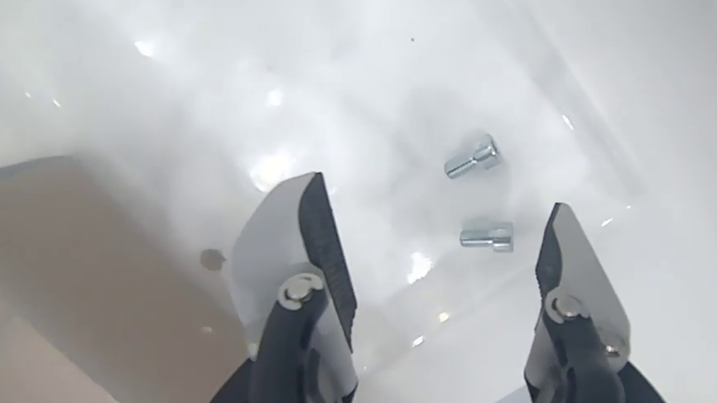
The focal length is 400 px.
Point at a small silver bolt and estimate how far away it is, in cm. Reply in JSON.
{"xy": [483, 154], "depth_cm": 15.9}
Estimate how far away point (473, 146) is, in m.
0.160
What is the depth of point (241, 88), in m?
0.156
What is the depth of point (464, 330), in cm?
19.2
